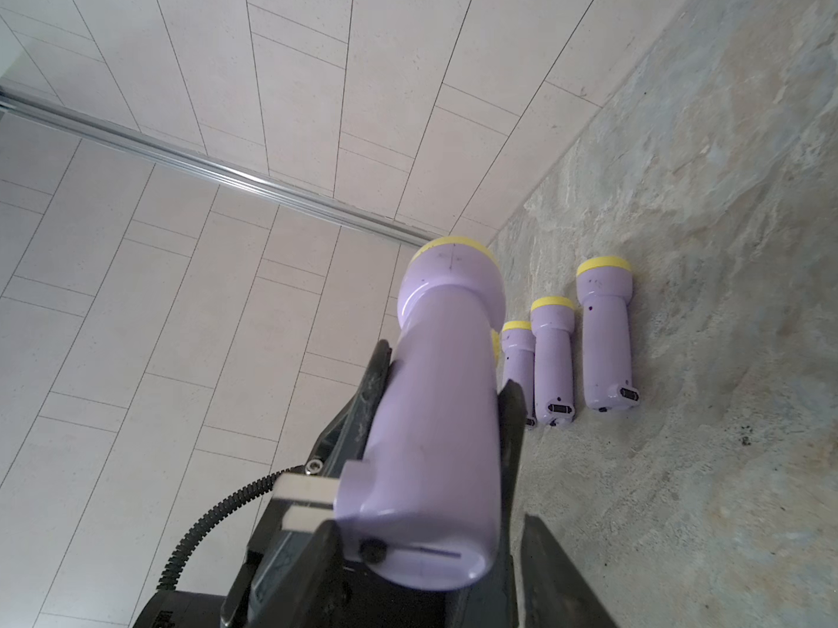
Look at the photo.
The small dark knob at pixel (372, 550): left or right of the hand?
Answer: Going by the photo, left.
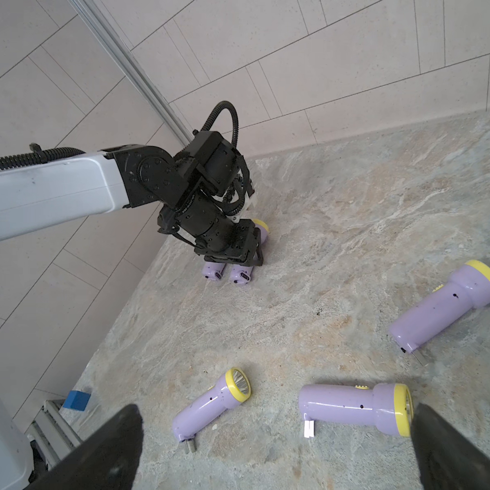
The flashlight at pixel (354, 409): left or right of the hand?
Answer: Going by the photo, right.
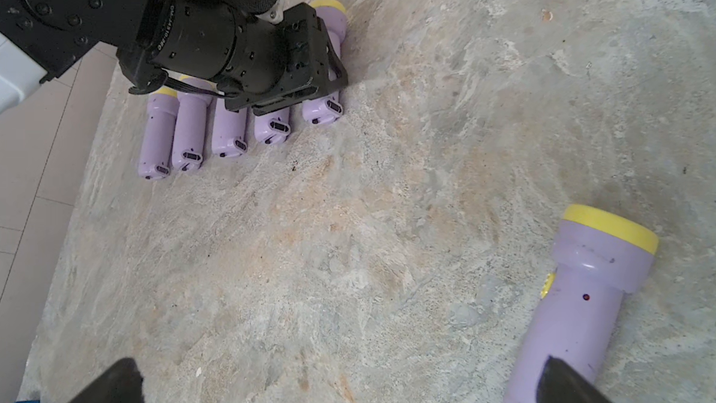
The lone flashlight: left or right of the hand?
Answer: Going by the photo, right.
